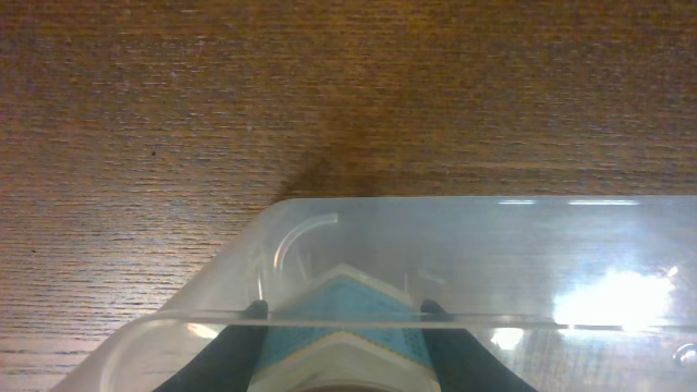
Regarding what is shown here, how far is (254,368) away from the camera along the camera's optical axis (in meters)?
0.077

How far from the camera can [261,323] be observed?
8.3cm

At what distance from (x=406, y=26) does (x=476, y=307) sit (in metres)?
0.094

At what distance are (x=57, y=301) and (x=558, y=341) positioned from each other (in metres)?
0.193

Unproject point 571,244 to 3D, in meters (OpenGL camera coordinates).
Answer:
(0.072, -0.015, -0.114)

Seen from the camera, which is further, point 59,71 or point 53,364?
point 53,364

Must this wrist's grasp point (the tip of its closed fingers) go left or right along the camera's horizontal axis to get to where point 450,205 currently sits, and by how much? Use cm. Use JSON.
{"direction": "right", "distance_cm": 3.3}

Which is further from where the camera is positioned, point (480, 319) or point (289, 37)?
point (480, 319)

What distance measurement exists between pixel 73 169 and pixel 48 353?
3.42 inches

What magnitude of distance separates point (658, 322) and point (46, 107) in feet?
0.727

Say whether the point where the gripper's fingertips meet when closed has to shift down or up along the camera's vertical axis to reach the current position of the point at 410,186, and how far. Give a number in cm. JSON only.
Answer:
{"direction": "up", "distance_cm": 3.7}

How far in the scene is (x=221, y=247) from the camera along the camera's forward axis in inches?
4.97

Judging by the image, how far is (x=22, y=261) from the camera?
0.446ft

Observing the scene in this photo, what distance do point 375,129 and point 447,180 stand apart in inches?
1.09

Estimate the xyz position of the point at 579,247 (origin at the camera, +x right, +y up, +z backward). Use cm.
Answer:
(7.5, -1.7, -11.4)

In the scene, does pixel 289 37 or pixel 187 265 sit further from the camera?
pixel 187 265

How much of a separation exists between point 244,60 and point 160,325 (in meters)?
0.108

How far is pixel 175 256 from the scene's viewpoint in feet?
0.424

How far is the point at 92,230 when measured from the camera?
0.129 meters

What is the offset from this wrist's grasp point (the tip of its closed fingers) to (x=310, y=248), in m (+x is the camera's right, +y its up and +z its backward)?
(-0.012, 0.016, -0.023)

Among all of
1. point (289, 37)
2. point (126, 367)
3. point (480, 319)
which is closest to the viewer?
point (289, 37)

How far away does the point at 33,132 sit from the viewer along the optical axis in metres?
0.119

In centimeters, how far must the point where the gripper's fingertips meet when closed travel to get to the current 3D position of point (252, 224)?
4.9

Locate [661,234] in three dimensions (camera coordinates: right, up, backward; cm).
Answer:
(10.0, -1.2, -11.2)

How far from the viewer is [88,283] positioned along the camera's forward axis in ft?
0.448

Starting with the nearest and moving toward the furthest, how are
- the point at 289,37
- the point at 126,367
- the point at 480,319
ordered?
1. the point at 289,37
2. the point at 480,319
3. the point at 126,367

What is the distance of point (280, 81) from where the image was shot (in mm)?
107
